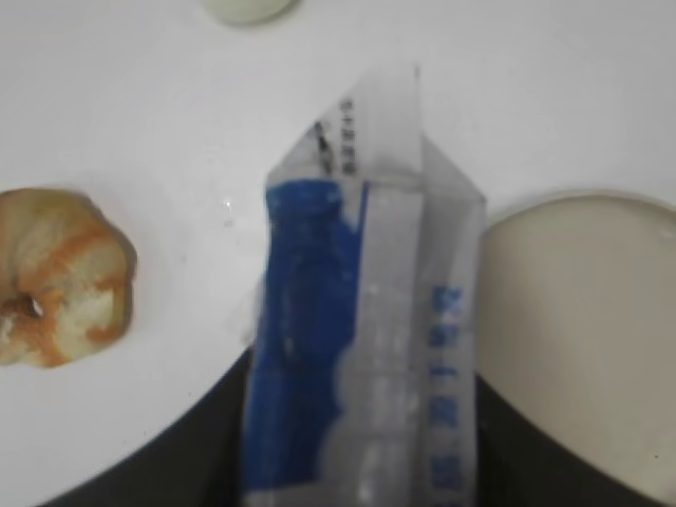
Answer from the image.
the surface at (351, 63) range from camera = 30.0cm
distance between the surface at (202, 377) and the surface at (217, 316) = 3.6cm
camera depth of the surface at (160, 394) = 30.0cm
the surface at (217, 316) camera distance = 30.0cm
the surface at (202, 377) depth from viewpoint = 30.1cm
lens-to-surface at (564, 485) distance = 6.5cm
